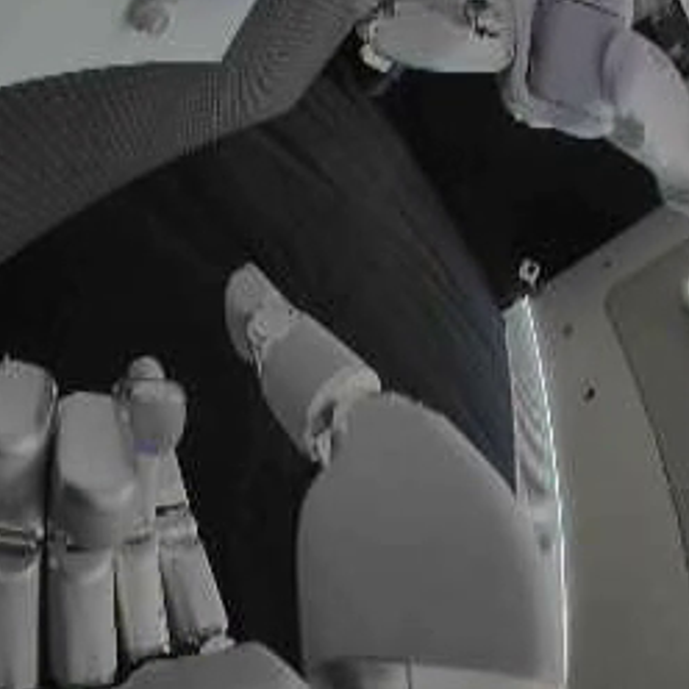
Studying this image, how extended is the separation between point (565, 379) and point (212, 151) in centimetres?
239.1

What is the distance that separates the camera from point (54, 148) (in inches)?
7.83

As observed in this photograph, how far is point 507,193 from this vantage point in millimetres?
2705

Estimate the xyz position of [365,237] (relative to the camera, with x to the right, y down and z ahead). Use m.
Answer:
(0.093, -0.348, 1.550)

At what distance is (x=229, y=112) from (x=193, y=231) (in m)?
0.472

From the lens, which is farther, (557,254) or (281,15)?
(557,254)

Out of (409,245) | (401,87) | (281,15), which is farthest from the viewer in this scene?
(401,87)

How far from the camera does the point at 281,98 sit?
62.6 cm

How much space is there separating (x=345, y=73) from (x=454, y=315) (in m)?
1.336

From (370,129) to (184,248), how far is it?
5.271 feet

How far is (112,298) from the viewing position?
657 mm

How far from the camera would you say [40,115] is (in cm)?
16.7

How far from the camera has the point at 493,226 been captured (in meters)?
2.862

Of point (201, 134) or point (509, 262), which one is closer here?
point (201, 134)

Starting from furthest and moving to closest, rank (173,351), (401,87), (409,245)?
(401,87) > (409,245) > (173,351)

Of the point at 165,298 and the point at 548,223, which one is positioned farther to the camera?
the point at 548,223

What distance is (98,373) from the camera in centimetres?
58.4

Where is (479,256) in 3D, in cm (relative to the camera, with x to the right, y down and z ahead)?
(107.5, -56.6, 296.4)

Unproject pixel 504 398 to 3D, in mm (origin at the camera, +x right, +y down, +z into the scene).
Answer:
(1036, 241, 2361)

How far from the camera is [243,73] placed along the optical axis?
0.412 metres

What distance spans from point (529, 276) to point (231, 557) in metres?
3.033

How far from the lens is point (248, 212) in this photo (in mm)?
1065

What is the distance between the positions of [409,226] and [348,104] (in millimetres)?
650
